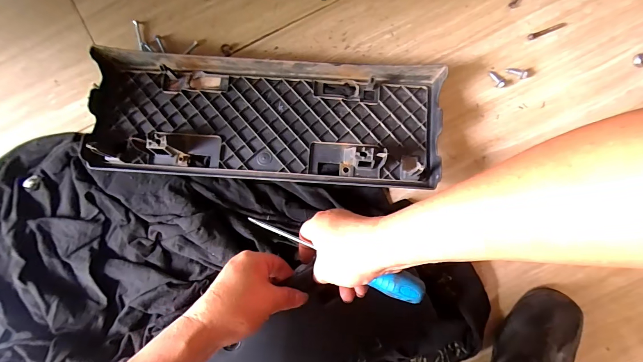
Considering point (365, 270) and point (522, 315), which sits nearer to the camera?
point (365, 270)

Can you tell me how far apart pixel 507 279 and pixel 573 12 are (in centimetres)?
39.7

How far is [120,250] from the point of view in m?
0.42

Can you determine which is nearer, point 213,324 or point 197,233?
point 213,324

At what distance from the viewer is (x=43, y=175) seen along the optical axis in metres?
0.42

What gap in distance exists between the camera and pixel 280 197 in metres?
0.42

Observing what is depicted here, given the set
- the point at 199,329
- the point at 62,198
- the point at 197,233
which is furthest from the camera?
the point at 62,198

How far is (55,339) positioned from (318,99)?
1.541 ft

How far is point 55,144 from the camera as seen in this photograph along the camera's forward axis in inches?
17.34

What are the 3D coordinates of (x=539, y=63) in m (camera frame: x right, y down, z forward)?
(0.314, -0.170, 0.443)

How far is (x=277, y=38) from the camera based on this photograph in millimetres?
446

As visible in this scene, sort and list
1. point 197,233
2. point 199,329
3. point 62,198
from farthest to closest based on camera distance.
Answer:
point 62,198 → point 197,233 → point 199,329

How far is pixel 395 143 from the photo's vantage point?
0.42 metres

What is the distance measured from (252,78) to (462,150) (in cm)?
32.1

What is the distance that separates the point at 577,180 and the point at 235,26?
44.1 centimetres

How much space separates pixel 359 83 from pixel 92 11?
40.8 cm

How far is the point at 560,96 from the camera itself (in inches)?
17.58

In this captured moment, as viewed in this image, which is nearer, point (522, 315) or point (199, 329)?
point (199, 329)

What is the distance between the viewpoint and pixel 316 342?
0.37 metres

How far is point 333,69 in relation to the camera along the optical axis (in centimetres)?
41.3

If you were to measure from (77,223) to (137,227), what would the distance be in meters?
0.08

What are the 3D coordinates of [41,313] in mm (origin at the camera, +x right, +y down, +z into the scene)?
(-378, 179, 414)

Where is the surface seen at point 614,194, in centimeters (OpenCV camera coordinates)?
(14.7, 0.7, 15.5)
